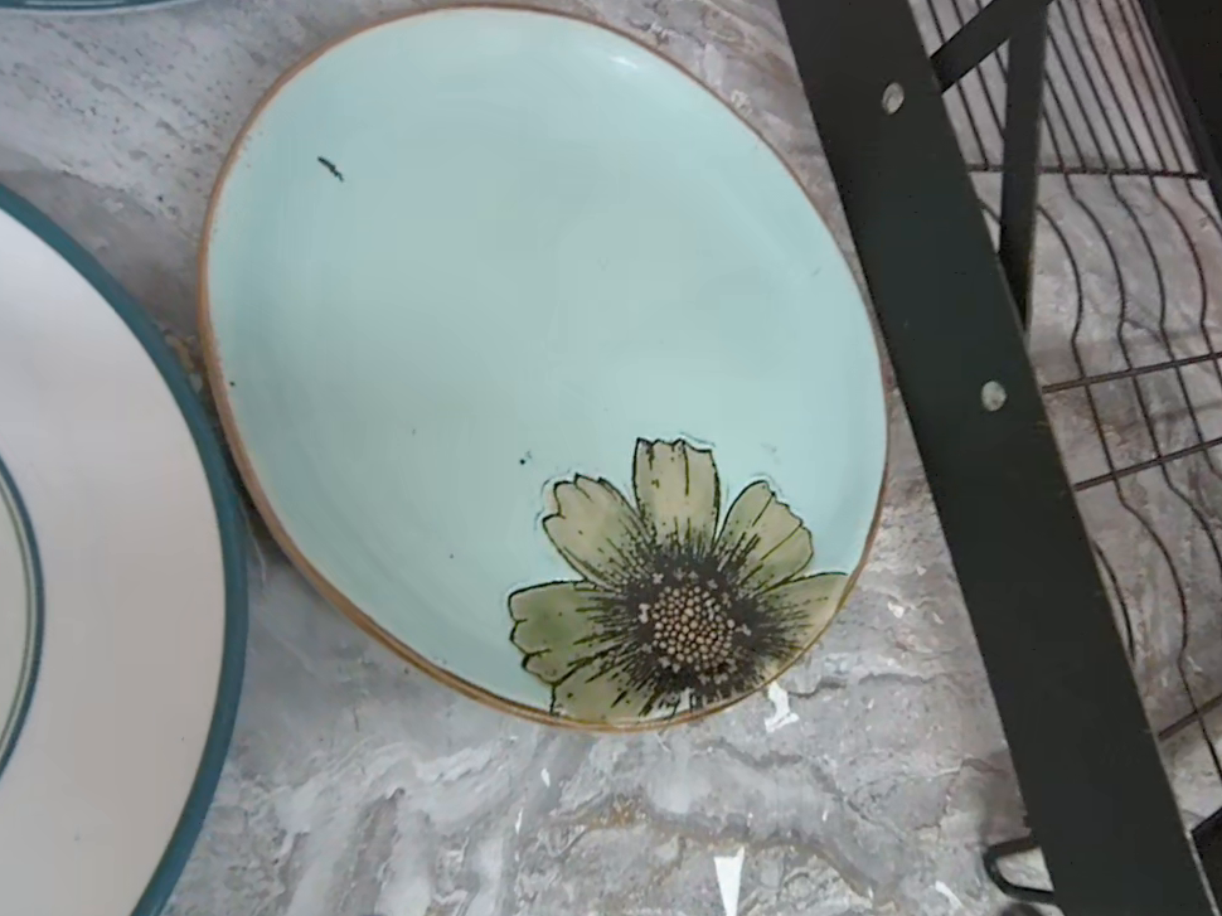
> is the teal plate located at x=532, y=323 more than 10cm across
Yes
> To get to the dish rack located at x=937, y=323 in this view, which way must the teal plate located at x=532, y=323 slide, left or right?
right
